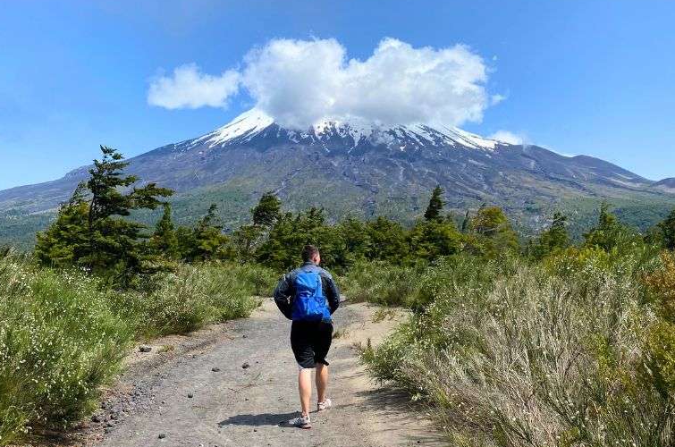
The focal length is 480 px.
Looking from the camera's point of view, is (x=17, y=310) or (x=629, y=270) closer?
(x=17, y=310)

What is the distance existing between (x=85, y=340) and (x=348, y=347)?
20.0ft

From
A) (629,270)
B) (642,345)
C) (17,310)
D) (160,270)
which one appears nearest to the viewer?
(642,345)

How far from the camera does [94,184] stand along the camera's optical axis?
40.8 ft

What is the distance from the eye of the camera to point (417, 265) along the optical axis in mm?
21810

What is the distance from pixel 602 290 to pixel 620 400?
340 centimetres

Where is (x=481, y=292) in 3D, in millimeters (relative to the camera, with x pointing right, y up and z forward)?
(2300, -1110, 7731)

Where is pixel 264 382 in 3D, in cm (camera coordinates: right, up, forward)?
(-119, -257, 782)

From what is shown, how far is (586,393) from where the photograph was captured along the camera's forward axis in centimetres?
360

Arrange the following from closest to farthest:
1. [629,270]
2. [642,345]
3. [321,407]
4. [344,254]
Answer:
[642,345] < [321,407] < [629,270] < [344,254]

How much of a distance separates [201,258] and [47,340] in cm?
3913

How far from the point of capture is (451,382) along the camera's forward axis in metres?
4.97

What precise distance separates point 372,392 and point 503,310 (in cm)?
216

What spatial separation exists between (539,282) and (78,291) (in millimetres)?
7434

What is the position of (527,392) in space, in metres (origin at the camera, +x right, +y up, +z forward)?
(1.49, -1.33, 3.80)

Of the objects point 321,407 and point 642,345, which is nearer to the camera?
point 642,345

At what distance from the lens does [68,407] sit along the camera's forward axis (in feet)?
16.8

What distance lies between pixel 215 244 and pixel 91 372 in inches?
1506

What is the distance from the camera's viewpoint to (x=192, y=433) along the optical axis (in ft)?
17.6

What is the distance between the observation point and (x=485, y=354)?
561 centimetres

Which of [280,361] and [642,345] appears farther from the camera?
[280,361]

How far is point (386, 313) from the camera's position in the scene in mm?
16017

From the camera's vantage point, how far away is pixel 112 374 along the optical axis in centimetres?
603
